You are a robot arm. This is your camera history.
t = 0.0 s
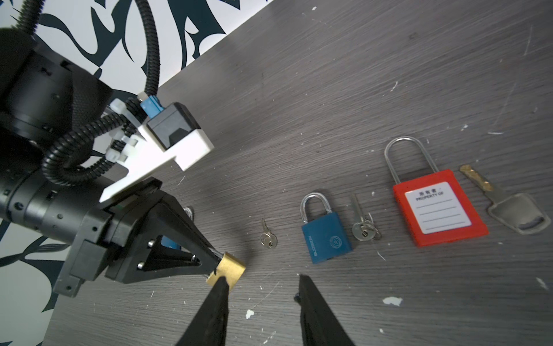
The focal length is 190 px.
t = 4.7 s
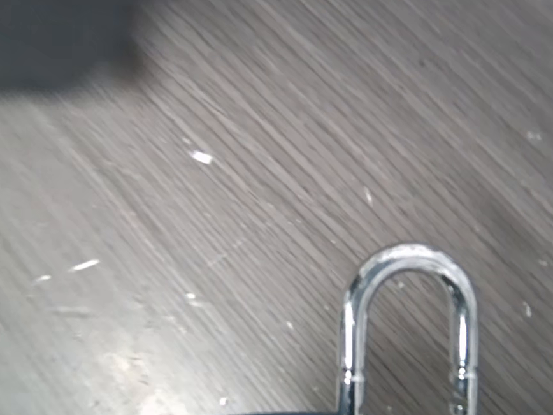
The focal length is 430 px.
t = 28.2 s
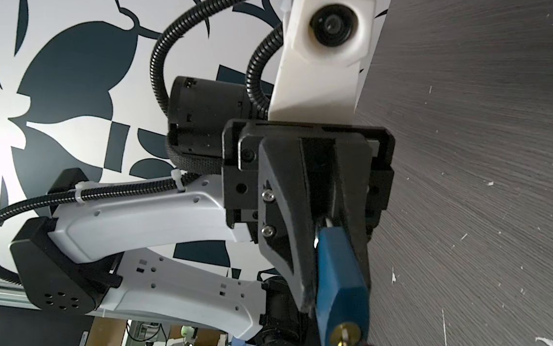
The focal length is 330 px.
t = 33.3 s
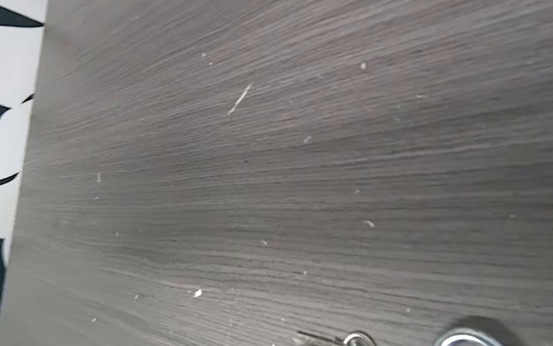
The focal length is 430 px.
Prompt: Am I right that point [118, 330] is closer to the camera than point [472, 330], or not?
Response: nope

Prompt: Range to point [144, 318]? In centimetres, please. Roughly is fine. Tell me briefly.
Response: Approximately 30 centimeters.

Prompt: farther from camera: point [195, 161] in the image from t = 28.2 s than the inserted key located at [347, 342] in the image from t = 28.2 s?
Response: yep

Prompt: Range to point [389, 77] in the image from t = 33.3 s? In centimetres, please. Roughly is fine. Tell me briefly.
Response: Looks like 21 centimeters.

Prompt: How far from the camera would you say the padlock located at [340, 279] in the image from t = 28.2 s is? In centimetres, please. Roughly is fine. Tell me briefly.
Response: Approximately 10 centimeters.

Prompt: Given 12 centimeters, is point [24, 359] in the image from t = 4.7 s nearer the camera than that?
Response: nope

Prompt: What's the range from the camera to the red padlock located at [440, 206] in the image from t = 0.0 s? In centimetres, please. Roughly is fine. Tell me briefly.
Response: Estimated at 14 centimeters.

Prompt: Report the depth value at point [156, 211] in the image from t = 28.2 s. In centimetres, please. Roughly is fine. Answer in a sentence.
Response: Point [156, 211] in the image from t = 28.2 s sits about 32 centimeters away.

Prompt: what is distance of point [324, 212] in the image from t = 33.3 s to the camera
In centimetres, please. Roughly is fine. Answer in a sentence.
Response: That's 22 centimeters.

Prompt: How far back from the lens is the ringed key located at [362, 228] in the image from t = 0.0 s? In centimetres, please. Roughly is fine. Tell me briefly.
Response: About 17 centimeters.

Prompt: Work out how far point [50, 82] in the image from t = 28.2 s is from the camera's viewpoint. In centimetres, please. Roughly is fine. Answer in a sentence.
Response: It's roughly 66 centimeters from the lens.

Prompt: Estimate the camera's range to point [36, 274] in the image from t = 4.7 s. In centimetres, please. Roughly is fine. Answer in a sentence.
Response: I'd say 16 centimeters.

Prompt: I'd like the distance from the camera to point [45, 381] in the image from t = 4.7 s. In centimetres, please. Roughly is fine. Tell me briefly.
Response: 16 centimeters.

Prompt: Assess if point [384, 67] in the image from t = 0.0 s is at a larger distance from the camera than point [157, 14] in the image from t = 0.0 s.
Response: nope

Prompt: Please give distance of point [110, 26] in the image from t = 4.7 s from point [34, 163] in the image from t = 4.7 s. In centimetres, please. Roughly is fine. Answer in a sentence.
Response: The distance is about 6 centimeters.

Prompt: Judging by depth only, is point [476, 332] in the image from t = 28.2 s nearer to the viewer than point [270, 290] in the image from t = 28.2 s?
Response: yep

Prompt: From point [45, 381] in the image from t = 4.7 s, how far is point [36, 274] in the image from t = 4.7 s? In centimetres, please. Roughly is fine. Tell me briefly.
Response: approx 4 centimeters

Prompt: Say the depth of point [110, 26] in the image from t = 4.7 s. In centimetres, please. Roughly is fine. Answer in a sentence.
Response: Point [110, 26] in the image from t = 4.7 s sits about 18 centimeters away.

